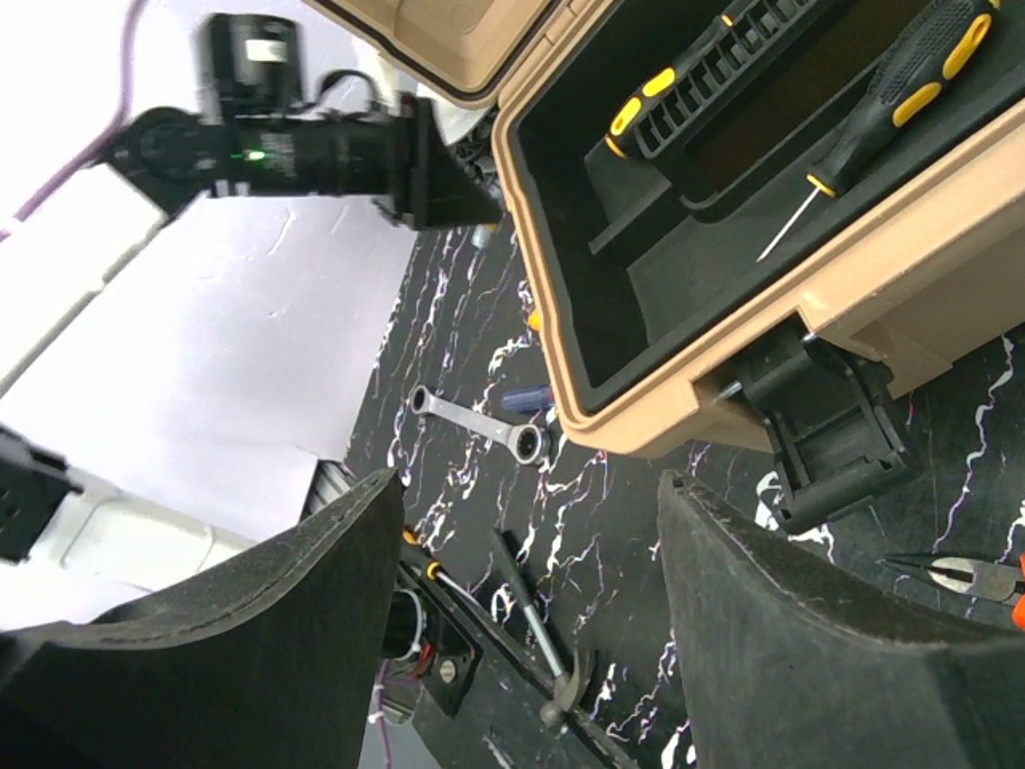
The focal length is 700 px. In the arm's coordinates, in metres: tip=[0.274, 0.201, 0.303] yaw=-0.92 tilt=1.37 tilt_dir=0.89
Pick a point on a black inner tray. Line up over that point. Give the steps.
Black inner tray: pixel (647, 292)
Where the gripper would land: (983, 577)
Offset right in the image ≈ -0.088 m
Offset up in the image ≈ 0.145 m
Image right, in the arm's axes = (cos(yaw), sin(yaw)) = (cos(-0.92), sin(-0.92)) = (0.606, -0.796)
Image up, in the arm's axes = (-sin(yaw), cos(yaw)) = (0.796, 0.606)
Move = offset right * image right + offset up * image up = -0.088 * (0.606, -0.796) + 0.145 * (0.796, 0.606) = (0.062, 0.158) m
New position = tip + move = (0.274, 0.201) + (0.062, 0.158) = (0.336, 0.359) m
Distance to move = sqrt(0.062^2 + 0.158^2) = 0.170 m
Lined up before moving (within 0.02 m)? 0.170 >= 0.02, so no
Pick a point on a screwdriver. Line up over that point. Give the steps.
Screwdriver: pixel (939, 40)
Where the gripper would land: (983, 577)
Offset right in the image ≈ 0.070 m (measured in the arm's xy plane; from this camera angle, the point appears left of the landing spot)
Offset up in the image ≈ 0.171 m
Image right, in the arm's axes = (cos(yaw), sin(yaw)) = (cos(-0.92), sin(-0.92)) = (0.606, -0.796)
Image up, in the arm's axes = (-sin(yaw), cos(yaw)) = (0.796, 0.606)
Move = offset right * image right + offset up * image up = 0.070 * (0.606, -0.796) + 0.171 * (0.796, 0.606) = (0.179, 0.048) m
New position = tip + move = (0.274, 0.201) + (0.179, 0.048) = (0.453, 0.249) m
Distance to move = sqrt(0.179^2 + 0.048^2) = 0.185 m
Lined up before moving (within 0.02 m)? 0.185 >= 0.02, so no
